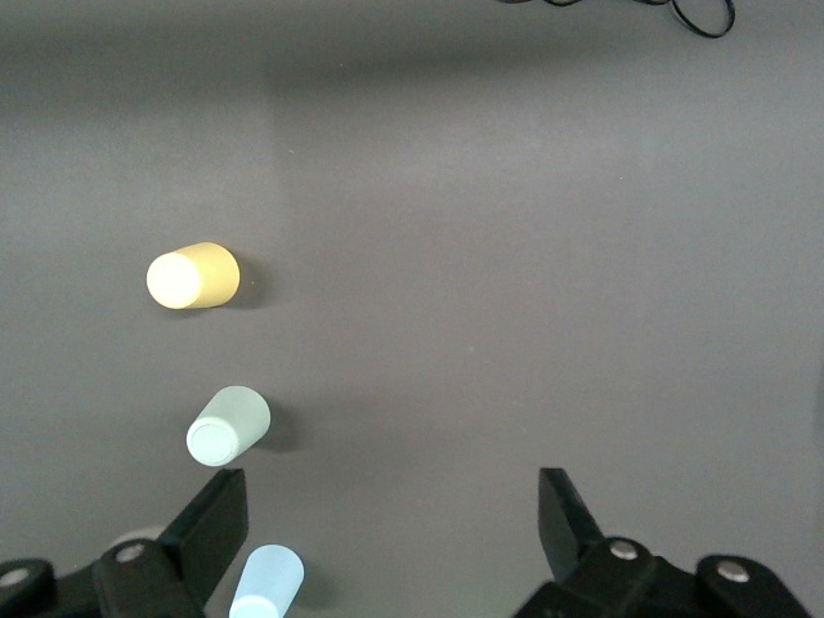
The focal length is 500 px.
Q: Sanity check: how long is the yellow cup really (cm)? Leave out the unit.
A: 10
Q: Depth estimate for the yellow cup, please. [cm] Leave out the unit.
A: 51
